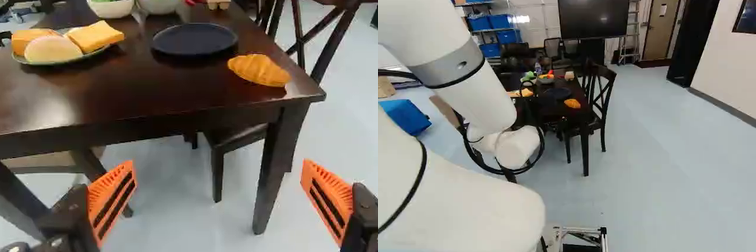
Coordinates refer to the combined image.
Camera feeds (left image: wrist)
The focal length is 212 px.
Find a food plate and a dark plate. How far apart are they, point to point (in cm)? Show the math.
Food plate: at (60, 61), depth ~ 50.2 cm
Dark plate: at (194, 41), depth ~ 62.3 cm
Gap across the image ~ 32.2 cm
Depth gap = 62.3 - 50.2 = 12.1 cm
Straight-line distance = sqrt(gap across the image**2 + depth gap**2) = sqrt(32.2**2 + 12.1**2) = 34.4 cm
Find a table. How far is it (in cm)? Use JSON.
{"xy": [112, 92], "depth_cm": 43.0}
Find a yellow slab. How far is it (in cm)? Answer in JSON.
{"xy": [95, 35], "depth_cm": 56.9}
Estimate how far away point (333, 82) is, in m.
1.835
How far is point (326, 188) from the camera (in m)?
0.140
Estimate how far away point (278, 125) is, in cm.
47.7
